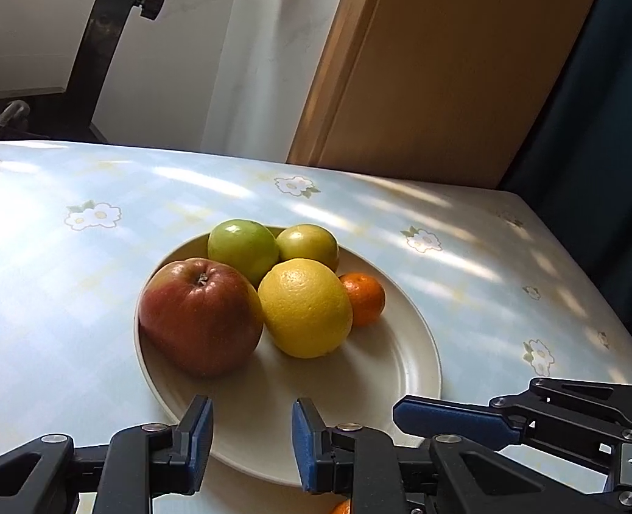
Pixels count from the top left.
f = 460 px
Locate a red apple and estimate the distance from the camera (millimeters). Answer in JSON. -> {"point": [201, 314], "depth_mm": 217}
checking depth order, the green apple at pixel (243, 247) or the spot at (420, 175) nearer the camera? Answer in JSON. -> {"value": "green apple at pixel (243, 247)"}
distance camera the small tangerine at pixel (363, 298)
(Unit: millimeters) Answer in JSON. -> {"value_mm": 297}
